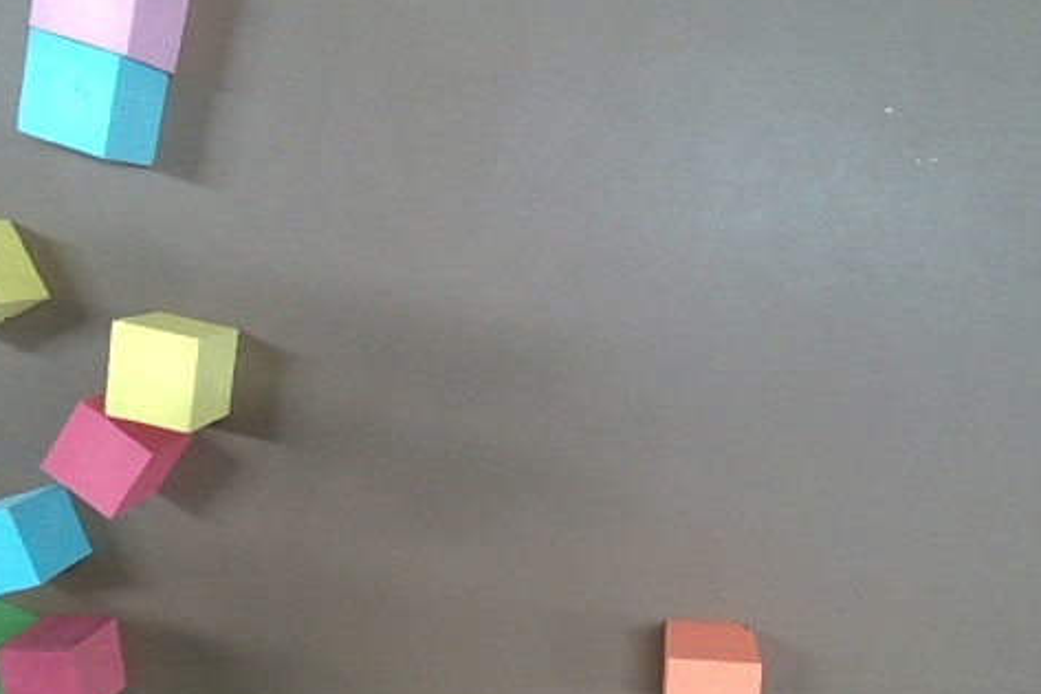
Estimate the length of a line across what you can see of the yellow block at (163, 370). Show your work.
Actual size ≈ 7.7 cm
Opposite edges: (109, 364), (231, 379)
Apparent size = √((231 - 109)² + (379 - 364)²) = 123 px
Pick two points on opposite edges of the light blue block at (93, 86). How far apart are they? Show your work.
Actual size ≈ 6.0 cm
Opposite edges: (75, 147), (105, 51)
Apparent size = √((105 - 75)² + (147 - 51)²) = 101 px
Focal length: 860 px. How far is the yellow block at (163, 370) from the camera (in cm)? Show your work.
Depth = focal length · actual size / apparent size = 860 · 7.7 / 123 = 53.8 cm
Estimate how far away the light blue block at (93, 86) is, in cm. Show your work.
Depth = focal length · actual size / apparent size = 860 · 6.0 / 101 = 51.1 cm
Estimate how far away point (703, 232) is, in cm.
54.2
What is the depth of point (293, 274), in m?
0.581
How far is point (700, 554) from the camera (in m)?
0.591
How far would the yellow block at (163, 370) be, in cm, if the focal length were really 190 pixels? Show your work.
Depth = focal length · actual size / apparent size = 190 · 7.7 / 123 = 11.9 cm
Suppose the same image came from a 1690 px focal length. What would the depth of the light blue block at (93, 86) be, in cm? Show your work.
Depth = focal length · actual size / apparent size = 1690 · 6.0 / 101 = 100.4 cm
